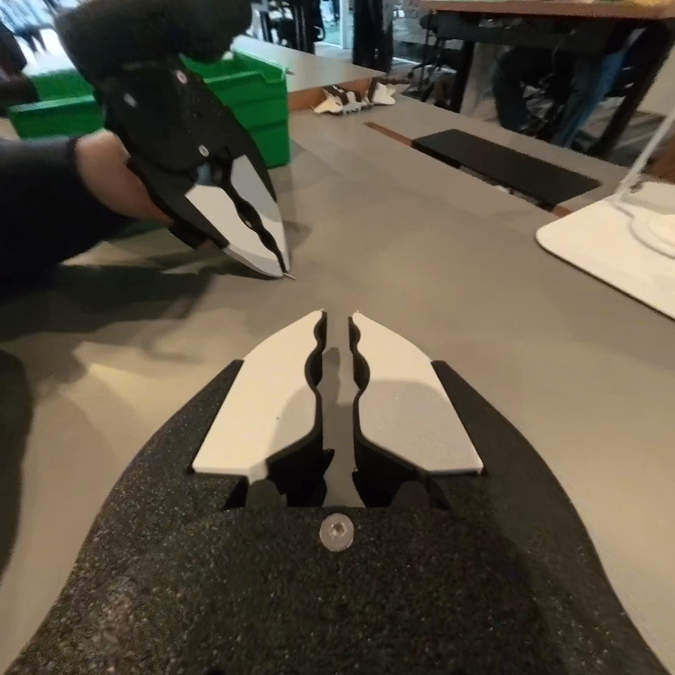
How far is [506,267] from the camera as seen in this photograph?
0.258 meters

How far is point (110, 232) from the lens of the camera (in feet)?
0.824

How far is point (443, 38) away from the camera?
157.7 cm

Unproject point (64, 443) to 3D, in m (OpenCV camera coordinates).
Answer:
(-0.166, 0.064, 0.172)

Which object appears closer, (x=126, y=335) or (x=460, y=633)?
(x=460, y=633)

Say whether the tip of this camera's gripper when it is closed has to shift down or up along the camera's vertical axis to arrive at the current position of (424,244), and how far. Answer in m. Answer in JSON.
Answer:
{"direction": "up", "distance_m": 0.082}

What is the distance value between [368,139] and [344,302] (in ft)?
1.260

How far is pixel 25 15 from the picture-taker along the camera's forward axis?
2240 mm

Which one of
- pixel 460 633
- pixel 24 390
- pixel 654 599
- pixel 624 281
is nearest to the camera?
pixel 460 633

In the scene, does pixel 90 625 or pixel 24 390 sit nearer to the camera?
pixel 90 625

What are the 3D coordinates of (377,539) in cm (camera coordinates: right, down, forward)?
(0.7, 3.4, 4.7)

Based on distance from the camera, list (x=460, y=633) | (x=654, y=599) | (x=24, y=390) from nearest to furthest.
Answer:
(x=460, y=633) → (x=654, y=599) → (x=24, y=390)

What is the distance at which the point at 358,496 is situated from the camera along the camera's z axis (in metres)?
0.148

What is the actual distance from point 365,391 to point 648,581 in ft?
0.529

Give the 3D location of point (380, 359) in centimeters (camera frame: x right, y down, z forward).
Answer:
(1.5, 0.7, 9.5)

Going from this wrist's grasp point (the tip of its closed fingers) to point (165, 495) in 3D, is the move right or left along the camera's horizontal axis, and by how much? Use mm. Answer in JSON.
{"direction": "left", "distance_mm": 35}

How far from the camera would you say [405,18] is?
4.203m

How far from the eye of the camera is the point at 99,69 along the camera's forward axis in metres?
0.155

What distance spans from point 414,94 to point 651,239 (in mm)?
3895

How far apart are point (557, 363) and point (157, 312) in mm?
306

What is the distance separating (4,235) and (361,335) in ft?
0.977

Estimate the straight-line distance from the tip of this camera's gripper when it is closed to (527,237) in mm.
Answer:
255

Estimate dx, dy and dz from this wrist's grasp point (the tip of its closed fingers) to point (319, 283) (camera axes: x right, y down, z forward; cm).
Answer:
(-1.6, -3.8, 11.0)

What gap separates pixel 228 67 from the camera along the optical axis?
1.498 ft

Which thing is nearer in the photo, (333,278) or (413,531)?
(413,531)

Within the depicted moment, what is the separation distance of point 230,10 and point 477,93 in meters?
2.783

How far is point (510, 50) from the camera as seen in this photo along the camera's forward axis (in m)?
1.519
